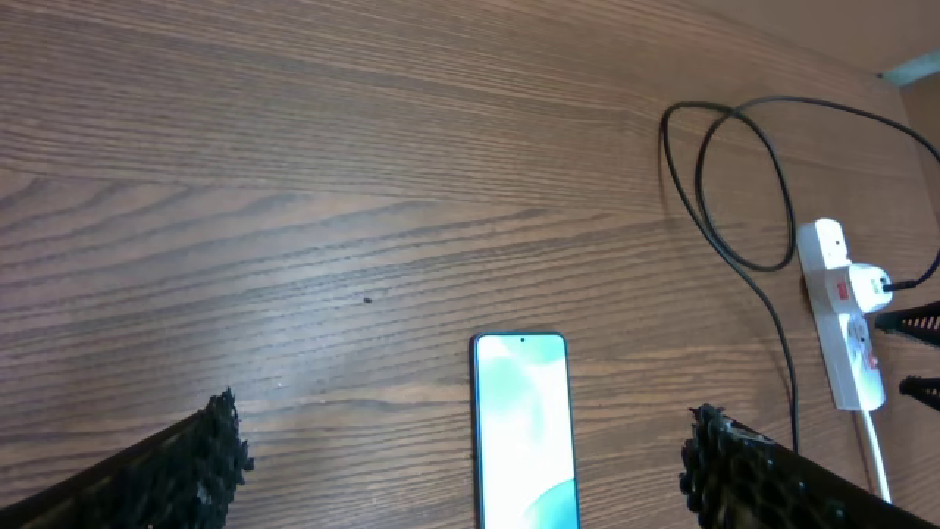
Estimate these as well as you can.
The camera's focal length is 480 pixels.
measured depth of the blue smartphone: 312 millimetres
